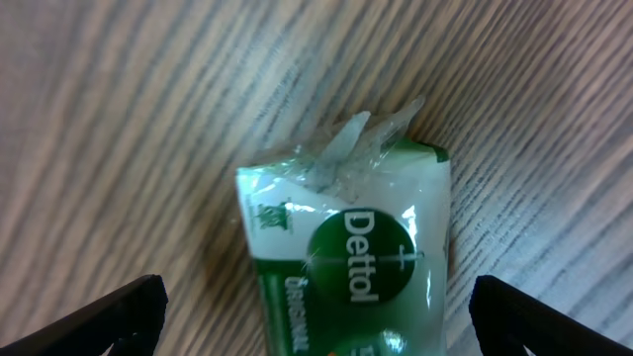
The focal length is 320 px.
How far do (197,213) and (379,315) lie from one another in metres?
0.07

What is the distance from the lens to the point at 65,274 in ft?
0.43

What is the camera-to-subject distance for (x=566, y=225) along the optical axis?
0.339 feet

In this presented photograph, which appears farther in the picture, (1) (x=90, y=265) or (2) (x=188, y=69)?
(1) (x=90, y=265)

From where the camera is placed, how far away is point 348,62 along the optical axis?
10.0 centimetres

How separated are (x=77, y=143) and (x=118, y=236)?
1.49 inches

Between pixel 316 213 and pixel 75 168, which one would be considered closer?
pixel 316 213

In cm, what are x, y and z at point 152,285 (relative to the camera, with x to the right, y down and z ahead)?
(-4.5, 3.0, 8.9)

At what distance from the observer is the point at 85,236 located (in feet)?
0.41

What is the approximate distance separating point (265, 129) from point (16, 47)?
3.68 inches

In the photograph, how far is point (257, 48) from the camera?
0.10m

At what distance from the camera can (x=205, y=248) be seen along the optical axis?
120 millimetres

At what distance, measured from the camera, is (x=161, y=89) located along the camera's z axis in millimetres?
109

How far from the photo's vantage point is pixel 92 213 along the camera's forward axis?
12.3cm

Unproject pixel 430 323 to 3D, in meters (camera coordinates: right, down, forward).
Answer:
(0.032, 0.040, 0.088)

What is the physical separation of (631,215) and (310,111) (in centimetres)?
10.7

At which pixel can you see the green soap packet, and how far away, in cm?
(348, 266), 8.3 cm
